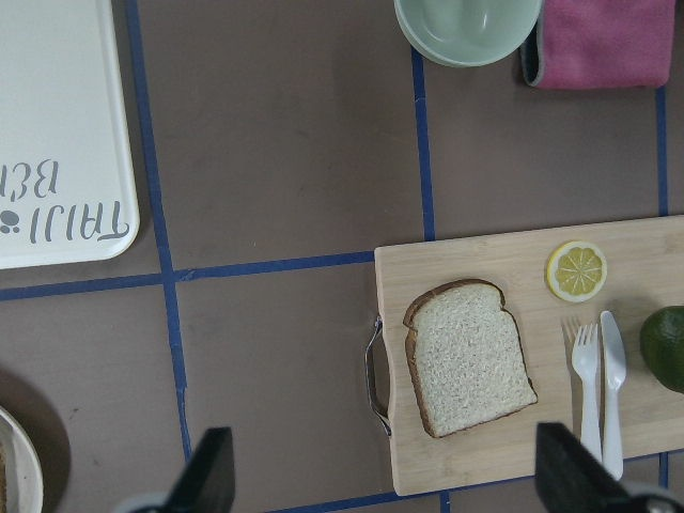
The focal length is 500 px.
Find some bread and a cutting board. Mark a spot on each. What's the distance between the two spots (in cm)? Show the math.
Bread: at (464, 352), depth ≈ 46.1 cm
Cutting board: at (644, 248), depth ≈ 47.2 cm
Difference across the image ≈ 20.0 cm
Depth difference = 47.2 − 46.1 = 1.1 cm
Straight-line distance = √(difference across the image² + depth difference²) = √(20.0² + 1.1²) = 20.0 cm
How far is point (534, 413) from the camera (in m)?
0.480
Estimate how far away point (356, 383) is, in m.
0.467
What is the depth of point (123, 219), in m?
0.421
